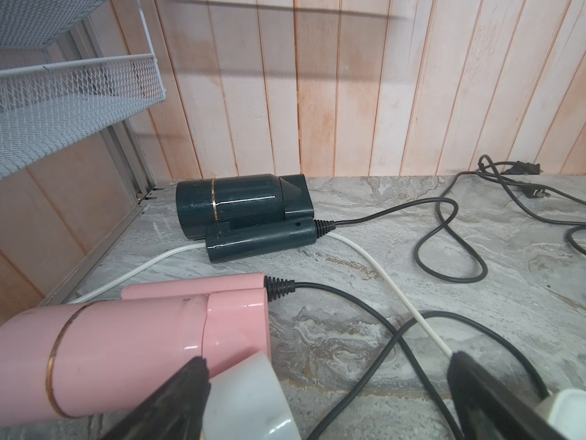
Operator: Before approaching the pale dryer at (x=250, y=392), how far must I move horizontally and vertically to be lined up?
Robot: Left by 40 millimetres, then down by 39 millimetres.
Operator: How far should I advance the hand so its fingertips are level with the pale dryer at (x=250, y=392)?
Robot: About 13 millimetres.
